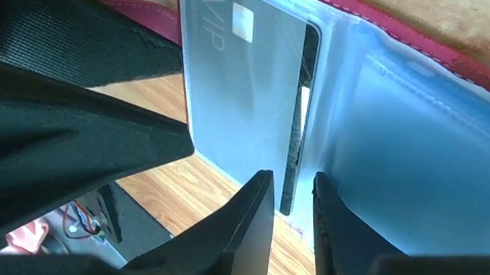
Operator: To get my fingers lined up with the pale blue-grey pocket at (472, 168), which way and how far do I move sideways?
Robot: 42 mm to the right.
